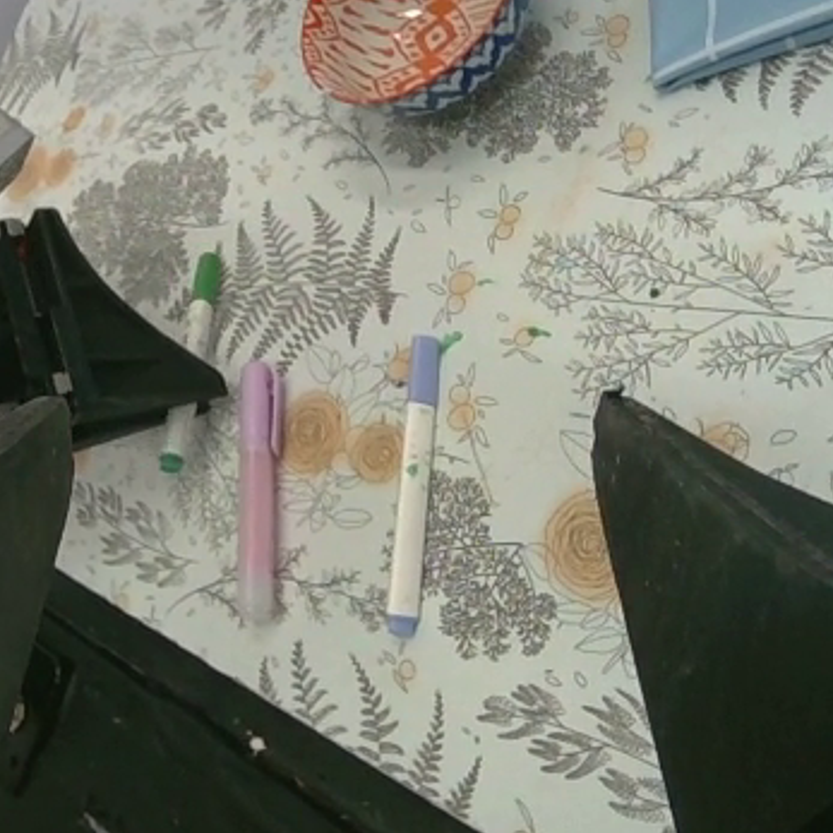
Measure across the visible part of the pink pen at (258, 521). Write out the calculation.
Physical size ≈ 11.6 cm
Edge pixels: (257, 623), (262, 363)
Size in pixels = √((262 - 257)² + (623 - 363)²) = 260 px
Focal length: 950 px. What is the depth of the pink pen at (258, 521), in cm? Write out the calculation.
Distance = focal length × physical size / size in pixels = 950 × 11.6 / 260 = 42.4 cm
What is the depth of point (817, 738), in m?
0.079
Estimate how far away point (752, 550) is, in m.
0.091
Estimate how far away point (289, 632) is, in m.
0.406
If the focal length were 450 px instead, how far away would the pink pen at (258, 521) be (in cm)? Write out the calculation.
Distance = focal length × physical size / size in pixels = 450 × 11.6 / 260 = 20.1 cm
